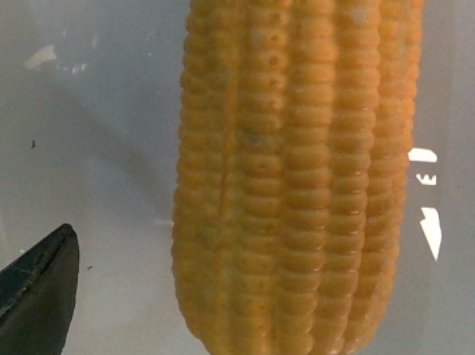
[request] you're the gripper. is the corn seen at [302, 42] less than 2.5 inches from your fingertips?
a. Yes b. No
[reply] a
